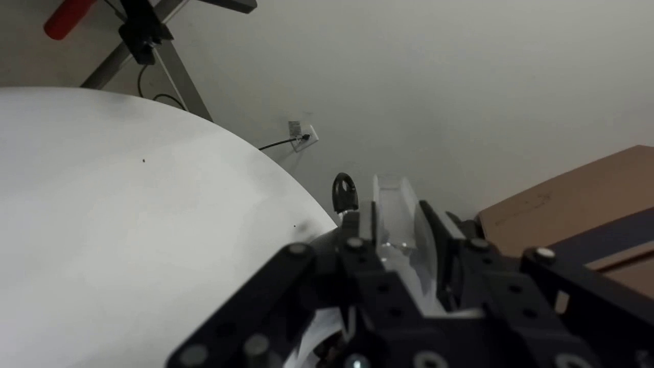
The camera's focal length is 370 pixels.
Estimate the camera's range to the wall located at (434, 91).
It's about 1.5 meters away.
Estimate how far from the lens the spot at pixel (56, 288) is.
About 0.3 meters from the camera.
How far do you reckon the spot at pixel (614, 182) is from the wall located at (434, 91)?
My estimate is 0.7 meters.
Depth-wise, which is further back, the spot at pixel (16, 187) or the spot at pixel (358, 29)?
The spot at pixel (358, 29), by depth.
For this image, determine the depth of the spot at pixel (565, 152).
1.5 meters or so.
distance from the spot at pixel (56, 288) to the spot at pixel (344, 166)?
The distance is about 1.5 meters.
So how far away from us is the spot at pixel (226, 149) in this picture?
I'd estimate 0.5 meters.
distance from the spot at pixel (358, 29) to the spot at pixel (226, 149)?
Approximately 1.1 meters.
